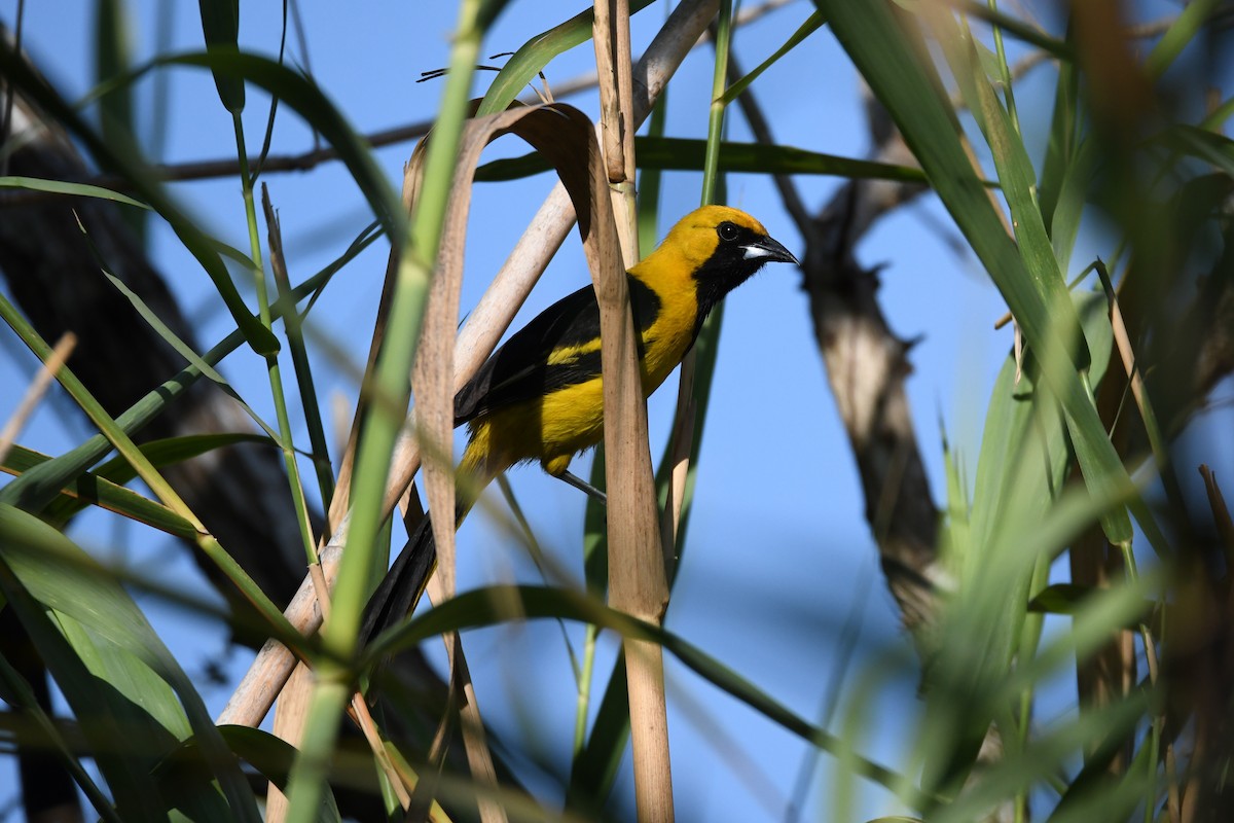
Depth reading at the bird at (568, 376)?
Roughly 59 cm.
Say the depth of the spot at pixel (1232, 615).
26 cm, roughly.
Let me know the depth of the spot at pixel (65, 587).
It's roughly 35 cm from the lens.
Need depth of the spot at pixel (116, 337) from the camera.
The depth is 77 cm.
distance the spot at pixel (65, 587) and the bird at (568, 376)
About 26 cm apart.
Depth estimate for the spot at pixel (949, 165), please.
It's about 34 cm away.
What distance is there between the spot at pixel (949, 165) and the spot at pixel (1232, 615)?
I get 12 cm.
